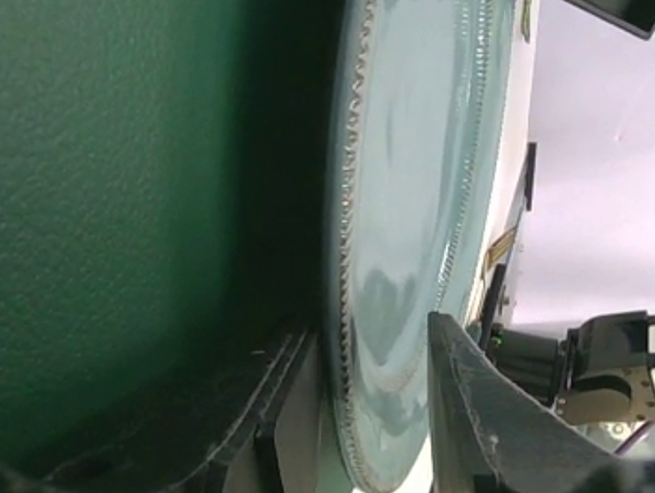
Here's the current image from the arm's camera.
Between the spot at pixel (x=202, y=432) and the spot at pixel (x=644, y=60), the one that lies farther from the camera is the spot at pixel (x=644, y=60).
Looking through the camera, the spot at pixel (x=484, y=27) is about 28.7 cm away.
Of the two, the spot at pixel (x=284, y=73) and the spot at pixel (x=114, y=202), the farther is the spot at pixel (x=284, y=73).
